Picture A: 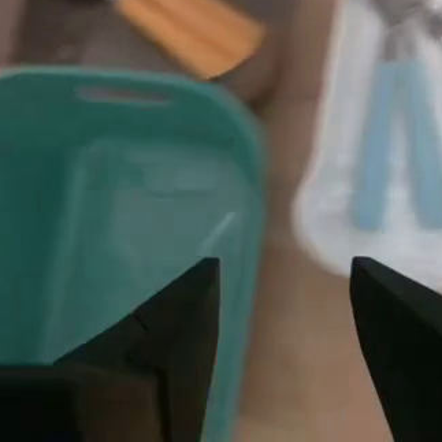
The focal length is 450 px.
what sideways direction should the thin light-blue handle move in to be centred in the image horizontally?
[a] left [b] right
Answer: [a]
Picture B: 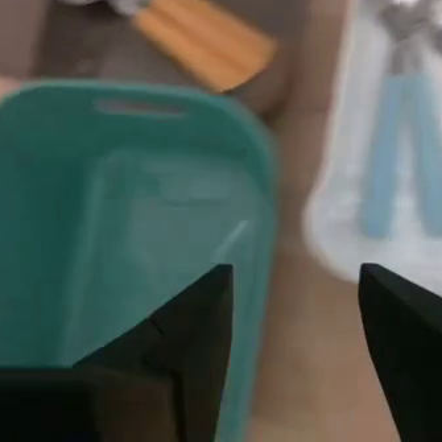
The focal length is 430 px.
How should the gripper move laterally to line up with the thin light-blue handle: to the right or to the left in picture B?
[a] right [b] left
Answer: [a]
